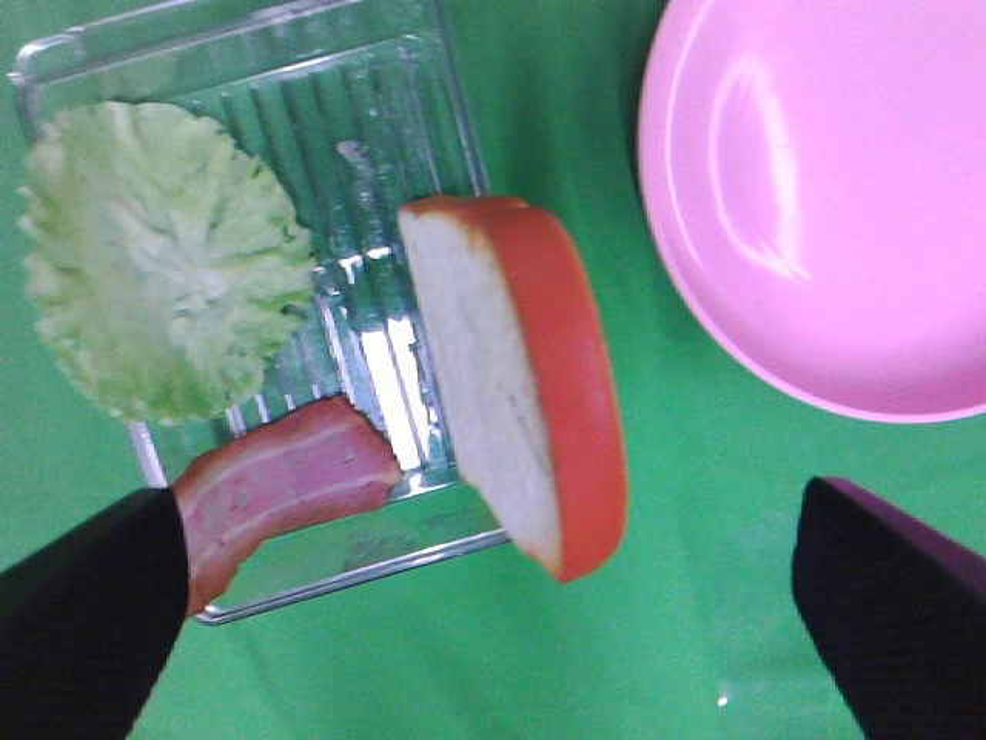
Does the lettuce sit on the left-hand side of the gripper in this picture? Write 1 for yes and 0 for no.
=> 1
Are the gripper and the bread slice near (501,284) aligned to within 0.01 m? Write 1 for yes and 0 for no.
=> 0
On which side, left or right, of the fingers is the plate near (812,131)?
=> Right.
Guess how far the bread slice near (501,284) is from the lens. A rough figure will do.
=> 0.17 m.
